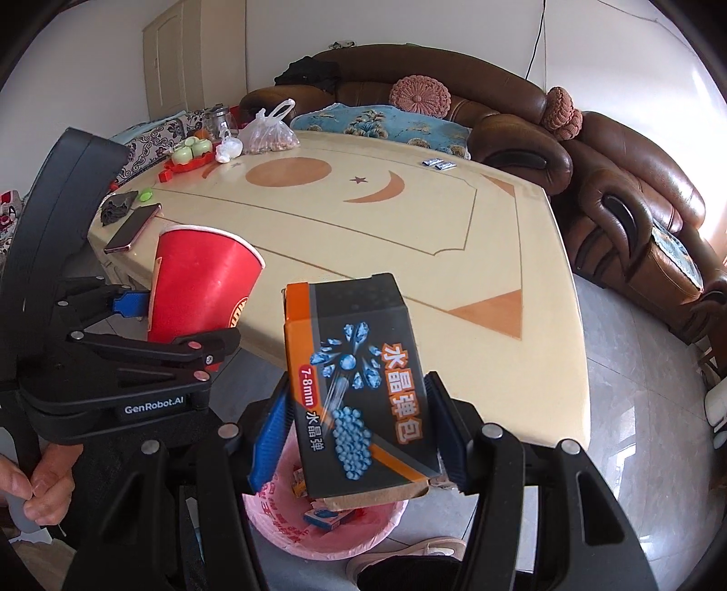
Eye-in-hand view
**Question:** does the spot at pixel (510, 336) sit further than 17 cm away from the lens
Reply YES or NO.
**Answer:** YES.

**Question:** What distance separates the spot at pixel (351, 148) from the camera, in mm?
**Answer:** 716 mm.

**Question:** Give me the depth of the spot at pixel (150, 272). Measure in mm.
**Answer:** 355 mm.

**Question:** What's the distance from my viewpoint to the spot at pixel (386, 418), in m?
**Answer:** 0.095 m.

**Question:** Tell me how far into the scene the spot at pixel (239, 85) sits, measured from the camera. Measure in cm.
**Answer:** 193.4 cm.

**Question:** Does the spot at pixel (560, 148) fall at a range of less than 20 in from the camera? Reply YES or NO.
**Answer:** NO.

